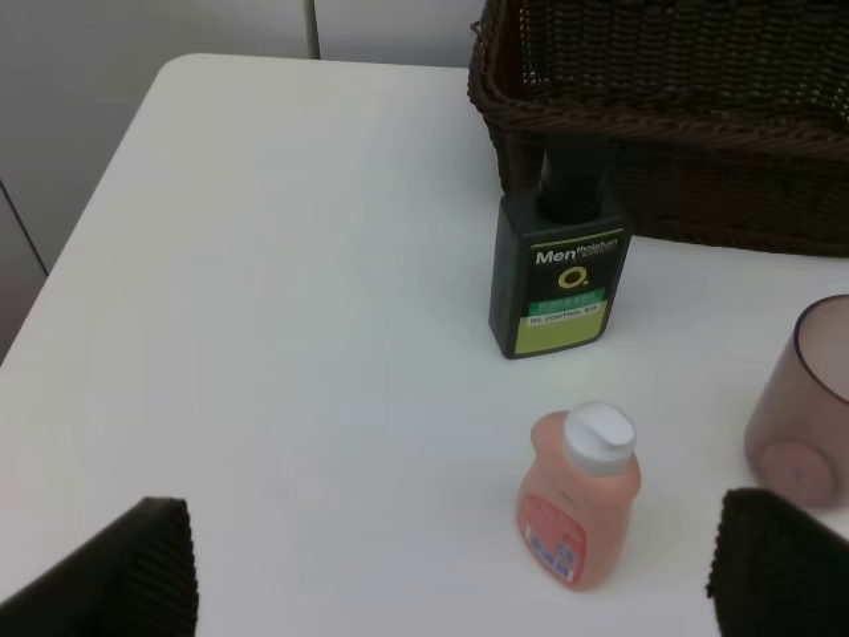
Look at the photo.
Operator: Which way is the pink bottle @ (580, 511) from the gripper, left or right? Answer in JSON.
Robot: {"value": "right"}
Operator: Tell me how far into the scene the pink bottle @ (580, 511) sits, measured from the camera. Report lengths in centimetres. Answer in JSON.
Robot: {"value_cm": 38.4}
